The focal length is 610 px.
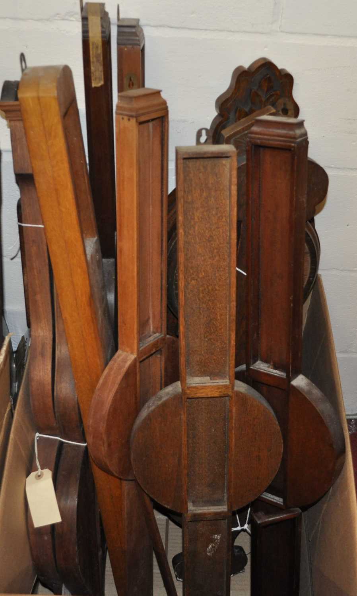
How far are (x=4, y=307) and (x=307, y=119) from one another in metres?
0.75

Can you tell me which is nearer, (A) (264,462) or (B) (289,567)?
(A) (264,462)

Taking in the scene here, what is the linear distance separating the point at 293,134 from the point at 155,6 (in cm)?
49

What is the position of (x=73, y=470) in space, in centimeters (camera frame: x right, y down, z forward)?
(-18, 29, 102)

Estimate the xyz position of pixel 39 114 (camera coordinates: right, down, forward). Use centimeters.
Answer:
(-15, -20, 67)

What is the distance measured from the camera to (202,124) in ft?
3.78

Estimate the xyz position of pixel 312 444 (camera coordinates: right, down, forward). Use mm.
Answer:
(200, 218, 907)

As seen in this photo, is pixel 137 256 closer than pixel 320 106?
Yes

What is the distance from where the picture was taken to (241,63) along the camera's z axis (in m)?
1.10

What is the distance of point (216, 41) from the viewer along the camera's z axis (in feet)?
3.58

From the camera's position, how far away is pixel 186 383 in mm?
792

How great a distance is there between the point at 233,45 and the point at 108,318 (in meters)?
0.54

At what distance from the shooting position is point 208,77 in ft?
3.66

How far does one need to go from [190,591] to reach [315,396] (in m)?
0.37

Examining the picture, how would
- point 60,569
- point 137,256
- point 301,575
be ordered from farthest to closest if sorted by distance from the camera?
point 301,575
point 60,569
point 137,256

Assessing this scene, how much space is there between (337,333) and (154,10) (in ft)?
2.58

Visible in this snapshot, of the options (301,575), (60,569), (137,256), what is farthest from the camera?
(301,575)

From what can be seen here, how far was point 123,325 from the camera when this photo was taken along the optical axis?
0.82 m

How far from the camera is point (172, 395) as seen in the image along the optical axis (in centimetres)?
81

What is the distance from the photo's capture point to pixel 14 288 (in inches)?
52.9

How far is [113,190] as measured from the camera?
42.3 inches

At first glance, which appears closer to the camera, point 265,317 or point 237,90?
point 265,317

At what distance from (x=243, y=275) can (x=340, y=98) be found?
15.9 inches
